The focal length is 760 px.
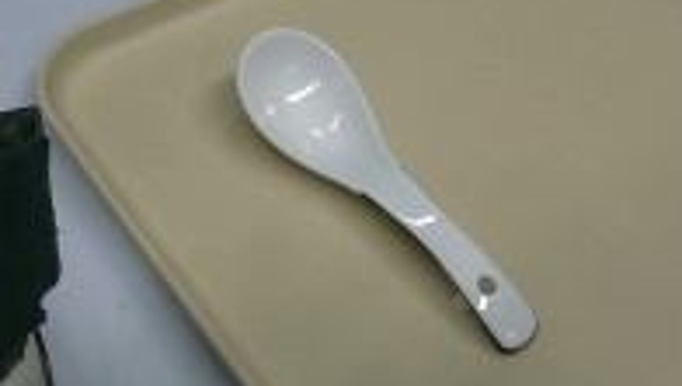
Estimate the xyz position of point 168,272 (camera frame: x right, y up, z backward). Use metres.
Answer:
(-0.051, -0.023, -0.228)

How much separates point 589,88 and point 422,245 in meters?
0.12

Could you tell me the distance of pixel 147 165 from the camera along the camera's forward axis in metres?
0.26

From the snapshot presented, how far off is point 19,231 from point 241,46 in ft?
0.74

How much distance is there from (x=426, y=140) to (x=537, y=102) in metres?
0.05

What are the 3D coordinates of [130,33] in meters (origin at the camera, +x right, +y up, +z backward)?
(-0.082, 0.063, -0.292)

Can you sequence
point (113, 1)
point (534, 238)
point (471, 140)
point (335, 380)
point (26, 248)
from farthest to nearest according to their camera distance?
point (113, 1) → point (471, 140) → point (534, 238) → point (335, 380) → point (26, 248)

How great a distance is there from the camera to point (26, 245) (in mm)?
82

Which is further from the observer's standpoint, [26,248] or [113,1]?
[113,1]

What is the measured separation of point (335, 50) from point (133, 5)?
8.2 centimetres

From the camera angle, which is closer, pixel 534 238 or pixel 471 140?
pixel 534 238

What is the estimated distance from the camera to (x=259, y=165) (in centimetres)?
26.6

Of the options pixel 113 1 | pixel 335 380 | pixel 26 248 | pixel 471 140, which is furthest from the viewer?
pixel 113 1

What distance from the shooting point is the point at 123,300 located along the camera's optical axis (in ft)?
0.76

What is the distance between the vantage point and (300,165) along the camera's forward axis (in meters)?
0.26

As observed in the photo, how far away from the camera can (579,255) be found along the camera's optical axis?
10.21 inches

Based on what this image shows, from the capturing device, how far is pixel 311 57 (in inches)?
10.78

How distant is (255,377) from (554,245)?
0.11 meters

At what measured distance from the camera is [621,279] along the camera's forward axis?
25.6 cm

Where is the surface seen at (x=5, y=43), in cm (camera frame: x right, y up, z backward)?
(-13.0, 5.8, -28.8)

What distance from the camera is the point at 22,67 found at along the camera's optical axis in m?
0.28

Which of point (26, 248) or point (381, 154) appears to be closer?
point (26, 248)

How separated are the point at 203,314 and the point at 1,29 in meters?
0.15
